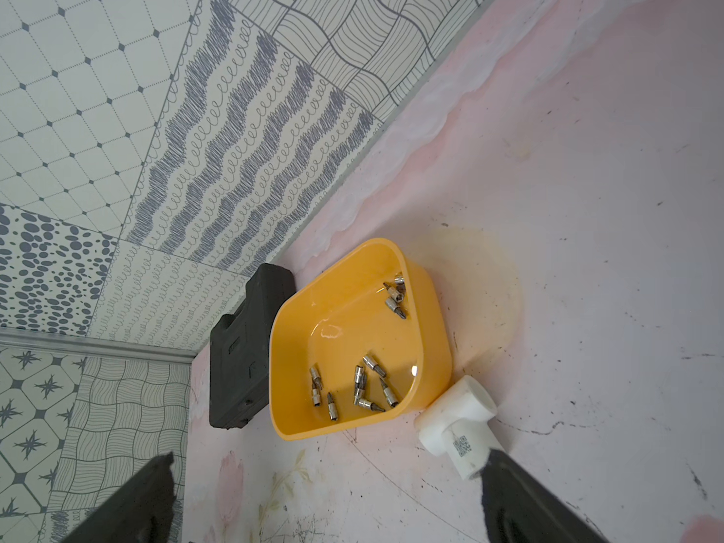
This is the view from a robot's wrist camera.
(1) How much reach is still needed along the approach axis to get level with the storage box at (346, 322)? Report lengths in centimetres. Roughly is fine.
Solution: 30 centimetres
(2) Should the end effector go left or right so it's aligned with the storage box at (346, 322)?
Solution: right
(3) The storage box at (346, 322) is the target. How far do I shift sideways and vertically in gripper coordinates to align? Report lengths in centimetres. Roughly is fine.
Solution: right: 3 centimetres, down: 15 centimetres
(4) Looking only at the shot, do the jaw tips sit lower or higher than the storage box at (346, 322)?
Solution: lower
